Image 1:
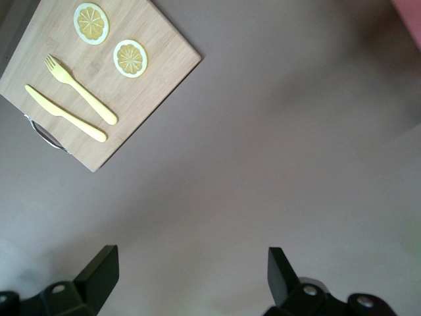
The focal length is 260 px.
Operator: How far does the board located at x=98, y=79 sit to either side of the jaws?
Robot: Left: 18.6 cm.
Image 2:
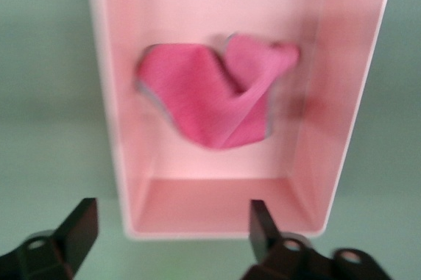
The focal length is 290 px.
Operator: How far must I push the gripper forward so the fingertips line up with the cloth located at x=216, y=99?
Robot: 19.5 cm.
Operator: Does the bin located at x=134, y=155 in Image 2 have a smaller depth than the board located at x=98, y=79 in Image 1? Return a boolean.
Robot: True
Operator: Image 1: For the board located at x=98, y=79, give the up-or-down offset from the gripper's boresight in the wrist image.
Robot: Up: 16.6 cm.
